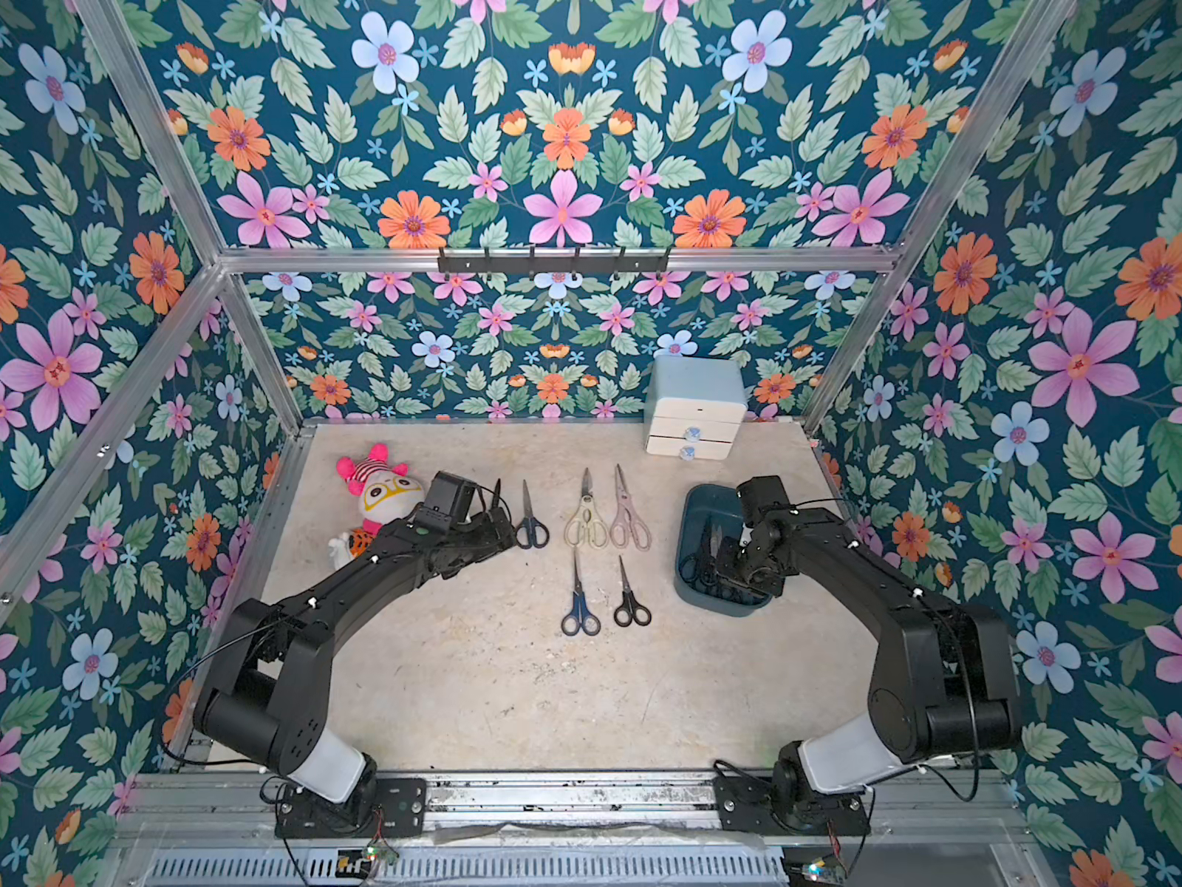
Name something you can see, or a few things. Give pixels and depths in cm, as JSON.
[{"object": "cream yellow scissors", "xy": [586, 525], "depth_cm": 104.1}, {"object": "small black scissors", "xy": [629, 610], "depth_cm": 93.8}, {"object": "pink scissors", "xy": [628, 528], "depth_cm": 105.2}, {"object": "small white drawer cabinet", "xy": [693, 406], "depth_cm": 106.0}]
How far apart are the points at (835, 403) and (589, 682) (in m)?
0.822
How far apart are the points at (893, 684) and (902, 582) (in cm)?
9.9
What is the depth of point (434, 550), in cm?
65.9
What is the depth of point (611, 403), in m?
1.241
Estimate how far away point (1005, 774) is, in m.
0.773
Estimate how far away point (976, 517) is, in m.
0.825
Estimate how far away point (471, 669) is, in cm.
88.2
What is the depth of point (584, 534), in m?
1.039
